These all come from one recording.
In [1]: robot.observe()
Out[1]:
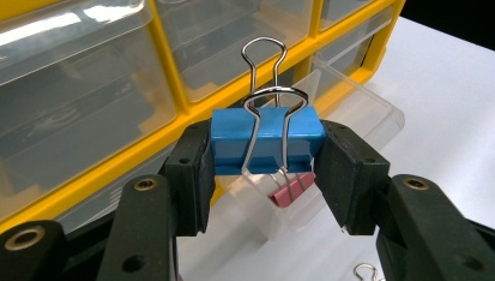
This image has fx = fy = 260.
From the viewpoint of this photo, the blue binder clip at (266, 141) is 0.09 metres away.
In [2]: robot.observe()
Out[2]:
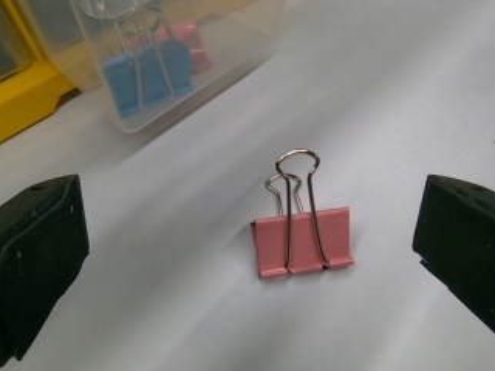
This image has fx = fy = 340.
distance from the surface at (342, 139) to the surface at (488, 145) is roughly 0.08 metres
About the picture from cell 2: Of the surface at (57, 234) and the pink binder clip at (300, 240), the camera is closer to the surface at (57, 234).
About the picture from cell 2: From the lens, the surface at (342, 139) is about 0.20 metres away.
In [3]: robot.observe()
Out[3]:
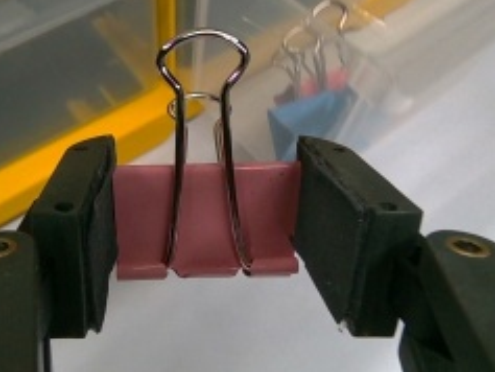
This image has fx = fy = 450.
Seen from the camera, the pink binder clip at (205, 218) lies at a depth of 0.09 metres.
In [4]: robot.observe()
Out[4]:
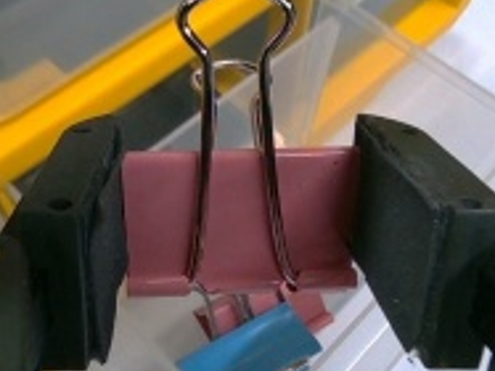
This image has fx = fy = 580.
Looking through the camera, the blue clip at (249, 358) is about 0.18 metres away.
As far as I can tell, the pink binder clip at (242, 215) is 0.09 metres from the camera.
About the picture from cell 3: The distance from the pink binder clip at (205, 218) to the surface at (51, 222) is 0.03 metres.
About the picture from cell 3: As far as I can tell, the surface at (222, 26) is 0.16 metres from the camera.
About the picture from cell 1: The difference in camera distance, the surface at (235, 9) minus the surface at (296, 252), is -0.08 metres.
